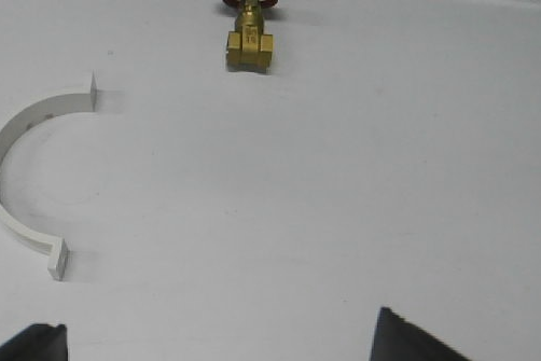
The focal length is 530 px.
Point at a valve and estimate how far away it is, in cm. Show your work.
Pixel: (249, 45)
Opposite edges: (229, 35), (271, 35)
Span in pixels = 271 - 229 = 42 px
Real span ≈ 3.2 cm
Distance = focal length × real span / span in pixels = 530 × 3.2 / 42 = 40.4 cm
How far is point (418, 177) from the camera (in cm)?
38.5
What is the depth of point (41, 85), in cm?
39.1
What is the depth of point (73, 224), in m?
0.347
